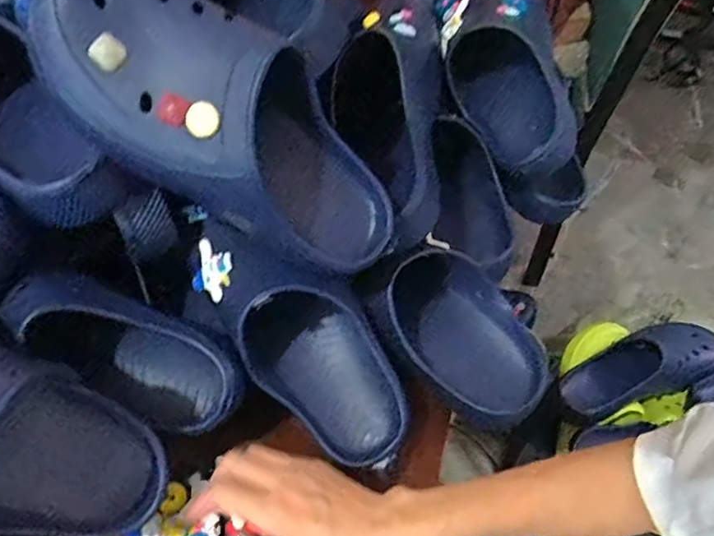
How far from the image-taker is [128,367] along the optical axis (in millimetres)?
491

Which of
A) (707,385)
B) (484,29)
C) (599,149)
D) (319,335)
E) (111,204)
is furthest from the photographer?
(599,149)

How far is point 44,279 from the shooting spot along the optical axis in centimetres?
46.0

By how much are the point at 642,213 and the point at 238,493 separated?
1.413 m

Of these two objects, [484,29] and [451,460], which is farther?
[451,460]

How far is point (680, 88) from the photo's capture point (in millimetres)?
1723

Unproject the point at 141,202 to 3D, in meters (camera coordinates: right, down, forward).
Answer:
(-0.164, -0.049, 0.465)

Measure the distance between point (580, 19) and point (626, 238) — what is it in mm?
694

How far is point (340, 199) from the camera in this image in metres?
0.457

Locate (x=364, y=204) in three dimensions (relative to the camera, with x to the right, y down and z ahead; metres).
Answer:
(0.006, -0.048, 0.467)

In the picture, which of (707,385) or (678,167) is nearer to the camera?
(707,385)

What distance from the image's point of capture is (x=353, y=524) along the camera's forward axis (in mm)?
379

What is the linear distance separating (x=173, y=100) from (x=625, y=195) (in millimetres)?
1406

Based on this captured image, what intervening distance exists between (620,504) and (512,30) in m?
0.439

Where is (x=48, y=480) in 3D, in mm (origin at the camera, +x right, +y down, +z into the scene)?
(-208, 143, 394)

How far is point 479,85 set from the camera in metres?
0.644

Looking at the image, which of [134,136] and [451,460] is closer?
[134,136]

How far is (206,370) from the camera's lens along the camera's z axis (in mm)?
487

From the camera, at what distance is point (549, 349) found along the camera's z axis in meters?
1.166

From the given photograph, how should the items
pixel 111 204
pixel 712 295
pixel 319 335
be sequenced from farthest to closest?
1. pixel 712 295
2. pixel 319 335
3. pixel 111 204

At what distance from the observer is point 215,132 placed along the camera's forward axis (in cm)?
38.9

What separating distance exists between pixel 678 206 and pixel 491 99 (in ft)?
3.663

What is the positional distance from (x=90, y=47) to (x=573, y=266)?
1.251m
